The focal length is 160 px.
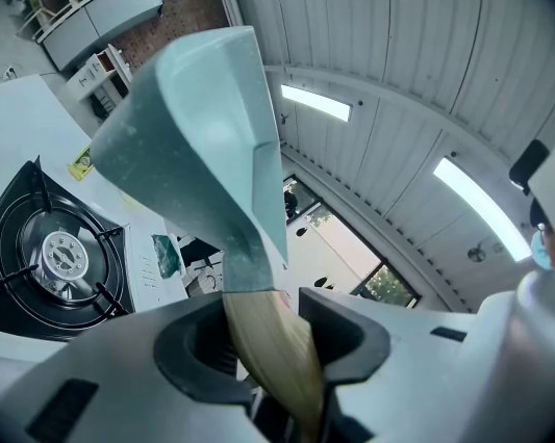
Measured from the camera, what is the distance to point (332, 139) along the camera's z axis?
2.522 m

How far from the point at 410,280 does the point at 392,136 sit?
7.767 ft

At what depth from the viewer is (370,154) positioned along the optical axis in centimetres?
207.1

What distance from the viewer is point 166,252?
0.419 meters

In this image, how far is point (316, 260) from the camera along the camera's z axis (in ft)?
9.255

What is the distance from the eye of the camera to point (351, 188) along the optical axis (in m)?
2.934

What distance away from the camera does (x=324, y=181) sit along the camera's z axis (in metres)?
3.146

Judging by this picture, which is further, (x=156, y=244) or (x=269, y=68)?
(x=269, y=68)

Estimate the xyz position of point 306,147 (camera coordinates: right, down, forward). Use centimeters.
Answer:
(66.4, -166.5, 327.5)

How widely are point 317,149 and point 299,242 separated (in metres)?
1.957

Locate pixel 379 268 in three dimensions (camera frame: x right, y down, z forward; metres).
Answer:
(1.855, 0.880, 2.557)

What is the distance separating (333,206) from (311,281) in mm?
1551

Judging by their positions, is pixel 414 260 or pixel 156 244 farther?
pixel 414 260

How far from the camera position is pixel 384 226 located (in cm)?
250.3

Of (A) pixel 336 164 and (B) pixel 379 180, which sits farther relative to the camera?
(A) pixel 336 164

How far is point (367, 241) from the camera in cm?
278.8

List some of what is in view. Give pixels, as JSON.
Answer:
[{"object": "stove", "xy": [49, 257]}]

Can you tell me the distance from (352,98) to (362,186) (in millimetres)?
1505
